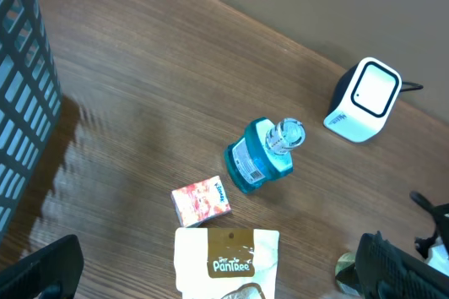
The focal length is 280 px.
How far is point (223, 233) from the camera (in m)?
0.38
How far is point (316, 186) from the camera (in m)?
0.47
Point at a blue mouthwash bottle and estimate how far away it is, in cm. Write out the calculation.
Position in the image: (256, 155)
Edge pixels: (253, 122), (279, 178)
Apparent size = √((279 - 253)² + (178 - 122)²) = 62 px
Physical size ≈ 7.2 cm
Distance = focal length × physical size / apparent size = 280 × 7.2 / 62 = 32.5 cm
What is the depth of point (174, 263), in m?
0.36
